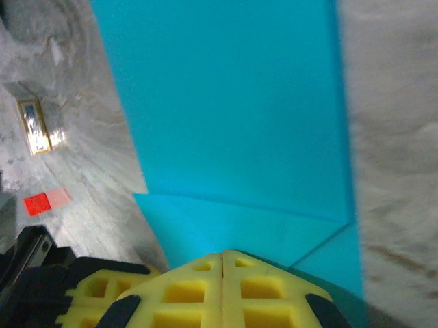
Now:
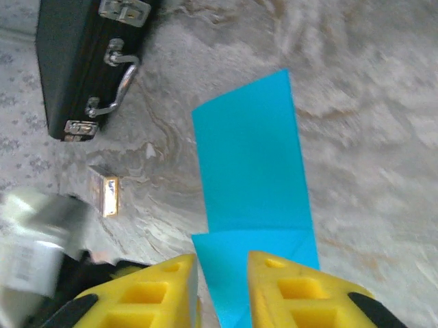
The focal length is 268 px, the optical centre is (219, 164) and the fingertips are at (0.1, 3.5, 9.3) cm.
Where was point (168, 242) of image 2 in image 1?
[106, 194]
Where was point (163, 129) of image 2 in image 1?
[60, 6]
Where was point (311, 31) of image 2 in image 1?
out of view
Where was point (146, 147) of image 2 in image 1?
[51, 45]
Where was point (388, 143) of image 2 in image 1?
out of view
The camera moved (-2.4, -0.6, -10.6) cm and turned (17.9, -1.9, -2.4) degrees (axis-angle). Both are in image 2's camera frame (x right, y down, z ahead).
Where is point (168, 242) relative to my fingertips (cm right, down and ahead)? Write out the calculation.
Match in image 1: (106, 194)
Lens distortion: small
Without the rotation = (106, 194) rotated by (-17.9, 1.9, 2.4) degrees = (104, 279)
Parallax in x = 104 - 168 = -64 px
Pixels from centre = 104 - 219 = -115 px
Depth = (focal length * move right - pixels from centre * move ahead) / parallax = (268 * (-2.4) - (-115) * (-10.6)) / (-64) = (-643.2 - 1219) / (-64) = -1862.2 / (-64) = 29.1 cm
Right of the camera = (x - centre x) * depth / focal length = (168 - 219) * 29.1 / 268 = -5.5 cm
Down from the camera = (y - centre y) * depth / focal length = (242 - 164) * 29.1 / 268 = 8.5 cm
From the fingertips = (right, down, depth) - fingertips = (-5.5, 8.5, 29.1) - (0.1, 3.5, 9.3) = (-5.6, 5.0, 19.8) cm
Is that point where the fingertips would close? no
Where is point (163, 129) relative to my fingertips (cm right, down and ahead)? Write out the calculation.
Match in image 1: (60, 6)
Lens distortion: small
Without the rotation = (60, 6) rotated by (-17.9, 1.9, 2.4) degrees = (94, 100)
Parallax in x = 94 - 163 = -69 px
Pixels from centre = 94 - 219 = -125 px
Depth = (focal length * move right - pixels from centre * move ahead) / parallax = (268 * (-2.4) - (-125) * (-10.6)) / (-69) = (-643.2 - 1325) / (-69) = -1968.2 / (-69) = 28.5 cm
Right of the camera = (x - centre x) * depth / focal length = (163 - 219) * 28.5 / 268 = -6.0 cm
Down from the camera = (y - centre y) * depth / focal length = (129 - 164) * 28.5 / 268 = -3.7 cm
From the fingertips = (right, down, depth) - fingertips = (-6.0, -3.7, 28.5) - (0.1, 3.5, 9.3) = (-6.1, -7.2, 19.2) cm
Is that point where the fingertips would close? no
